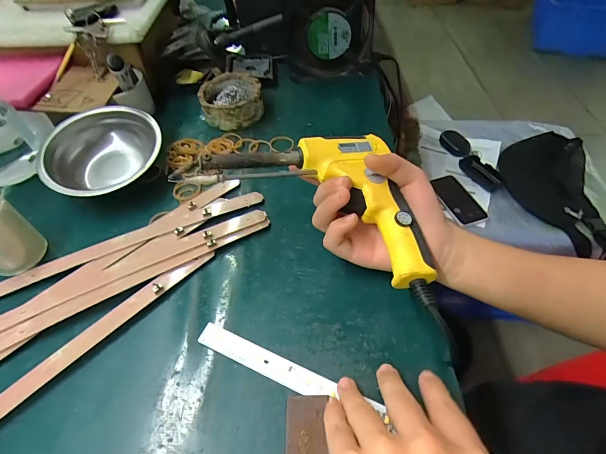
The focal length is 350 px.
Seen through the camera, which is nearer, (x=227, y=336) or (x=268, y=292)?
(x=227, y=336)

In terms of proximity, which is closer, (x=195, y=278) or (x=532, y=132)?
(x=195, y=278)

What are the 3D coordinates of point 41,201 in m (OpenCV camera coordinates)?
(-0.272, -0.027, 0.368)

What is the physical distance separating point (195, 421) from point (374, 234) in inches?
7.89

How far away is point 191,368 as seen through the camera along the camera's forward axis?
0.903ft

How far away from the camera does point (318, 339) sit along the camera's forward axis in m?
0.285

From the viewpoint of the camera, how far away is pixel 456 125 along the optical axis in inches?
40.17

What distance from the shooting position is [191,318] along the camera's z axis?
0.301 m

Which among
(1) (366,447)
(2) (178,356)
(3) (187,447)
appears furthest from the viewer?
(2) (178,356)

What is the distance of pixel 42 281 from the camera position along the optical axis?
1.088ft

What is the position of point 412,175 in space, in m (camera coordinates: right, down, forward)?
(0.094, -0.044, 0.306)

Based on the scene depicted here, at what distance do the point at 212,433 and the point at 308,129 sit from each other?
36.0 cm

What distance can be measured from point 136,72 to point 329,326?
1.501 ft

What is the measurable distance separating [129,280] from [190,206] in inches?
3.79

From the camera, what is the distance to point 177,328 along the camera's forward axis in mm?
297

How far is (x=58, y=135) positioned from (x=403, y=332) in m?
0.425

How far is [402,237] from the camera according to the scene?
0.277 m

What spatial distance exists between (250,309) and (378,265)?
0.117 metres

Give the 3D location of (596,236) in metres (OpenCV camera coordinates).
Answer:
(0.609, 0.019, 0.735)

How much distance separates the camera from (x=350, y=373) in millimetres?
266

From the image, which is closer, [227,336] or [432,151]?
[227,336]

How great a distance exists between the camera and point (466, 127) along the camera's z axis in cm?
101.6

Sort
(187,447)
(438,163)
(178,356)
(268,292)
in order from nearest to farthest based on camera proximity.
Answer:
(187,447)
(178,356)
(268,292)
(438,163)
